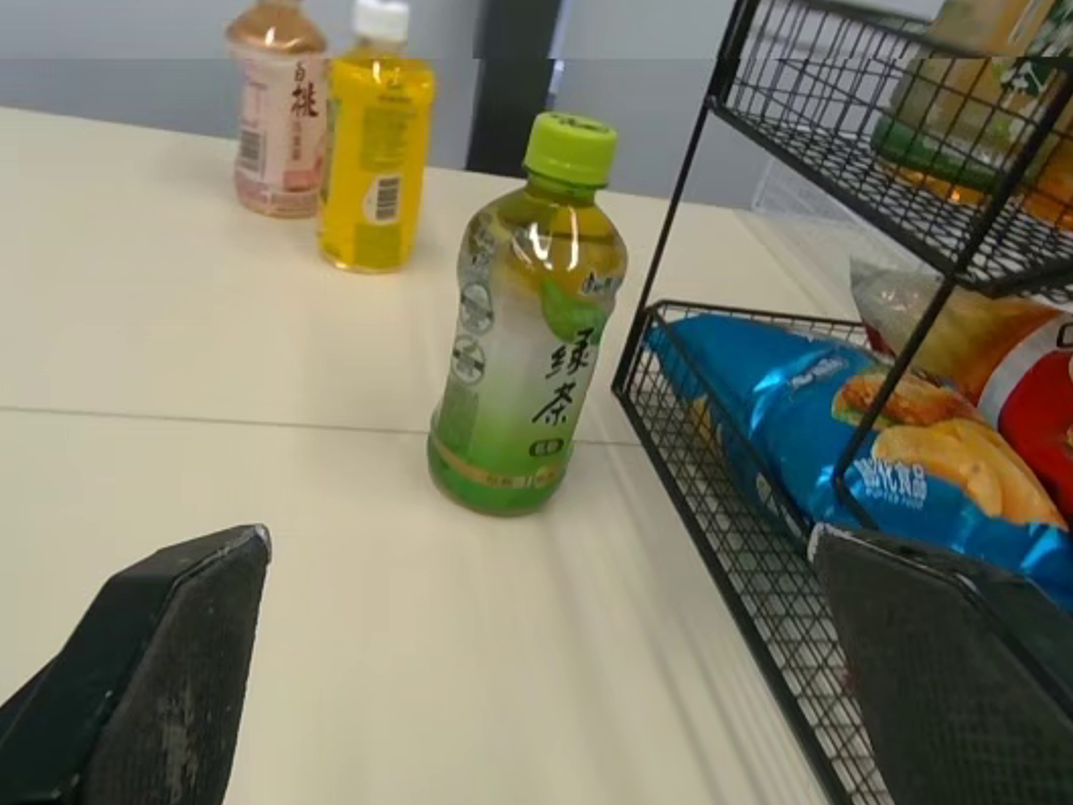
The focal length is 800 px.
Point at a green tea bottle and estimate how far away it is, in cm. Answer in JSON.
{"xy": [524, 331], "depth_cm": 28.6}
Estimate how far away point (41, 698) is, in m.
0.063
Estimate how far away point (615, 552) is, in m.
0.338
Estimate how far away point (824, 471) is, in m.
0.274
